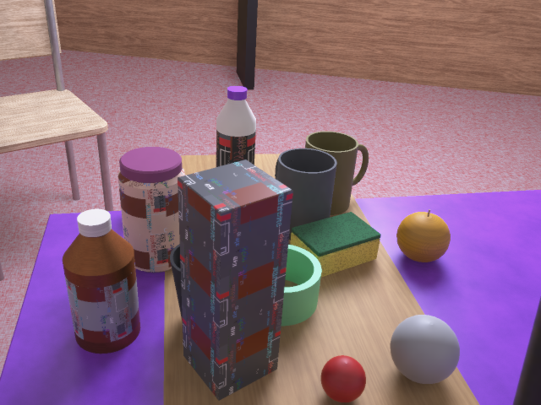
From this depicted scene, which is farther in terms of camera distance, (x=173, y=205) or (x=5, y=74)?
(x=5, y=74)

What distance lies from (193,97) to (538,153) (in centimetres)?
202.0

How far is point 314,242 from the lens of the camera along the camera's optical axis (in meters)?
0.670

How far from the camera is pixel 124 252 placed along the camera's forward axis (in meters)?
0.515

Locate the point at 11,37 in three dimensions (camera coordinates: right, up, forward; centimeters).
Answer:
(-86.5, 55.2, 177.2)

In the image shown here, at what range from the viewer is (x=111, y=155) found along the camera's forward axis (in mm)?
2543

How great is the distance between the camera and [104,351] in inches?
21.36

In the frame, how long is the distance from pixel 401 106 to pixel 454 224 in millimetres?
2738

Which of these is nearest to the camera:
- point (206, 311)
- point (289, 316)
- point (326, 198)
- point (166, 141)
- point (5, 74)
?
point (206, 311)

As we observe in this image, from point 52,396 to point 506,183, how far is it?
96.04 inches

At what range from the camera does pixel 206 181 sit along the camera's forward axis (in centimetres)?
43.8

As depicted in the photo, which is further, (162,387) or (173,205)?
(173,205)

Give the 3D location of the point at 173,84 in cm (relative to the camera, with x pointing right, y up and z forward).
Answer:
(-64.4, 78.5, 353.2)

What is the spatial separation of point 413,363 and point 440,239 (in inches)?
8.79

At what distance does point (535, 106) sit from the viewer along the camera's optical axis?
140.30 inches

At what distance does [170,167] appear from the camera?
0.603 m

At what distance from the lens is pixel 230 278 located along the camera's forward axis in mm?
435
